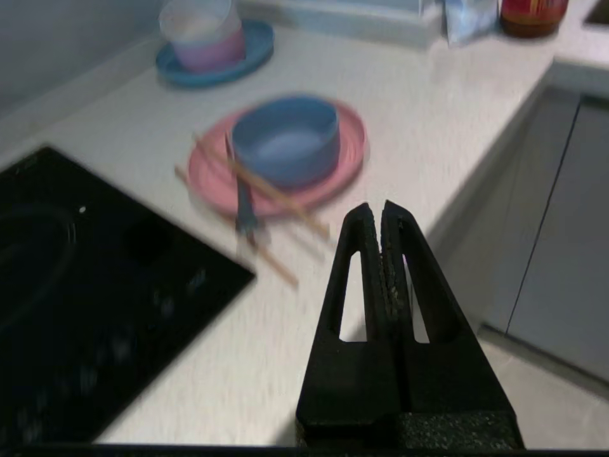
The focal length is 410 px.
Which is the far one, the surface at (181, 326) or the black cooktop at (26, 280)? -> The black cooktop at (26, 280)
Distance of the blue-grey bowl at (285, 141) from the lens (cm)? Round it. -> 47cm
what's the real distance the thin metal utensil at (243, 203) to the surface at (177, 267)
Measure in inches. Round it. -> 3in
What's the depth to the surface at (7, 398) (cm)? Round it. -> 34cm
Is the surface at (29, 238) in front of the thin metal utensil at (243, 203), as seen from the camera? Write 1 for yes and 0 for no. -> 0
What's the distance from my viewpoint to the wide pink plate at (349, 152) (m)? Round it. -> 0.44m
